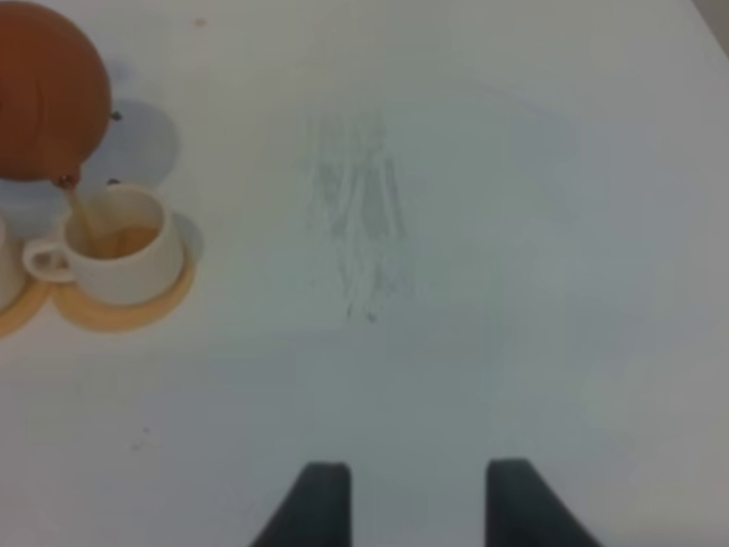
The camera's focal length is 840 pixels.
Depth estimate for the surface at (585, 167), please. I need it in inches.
18.6 in
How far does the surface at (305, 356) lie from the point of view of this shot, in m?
0.393 m
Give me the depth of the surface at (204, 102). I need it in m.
0.519 m
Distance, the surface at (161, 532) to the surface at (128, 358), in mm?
90 mm
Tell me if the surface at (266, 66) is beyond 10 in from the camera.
yes
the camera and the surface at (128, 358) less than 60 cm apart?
yes
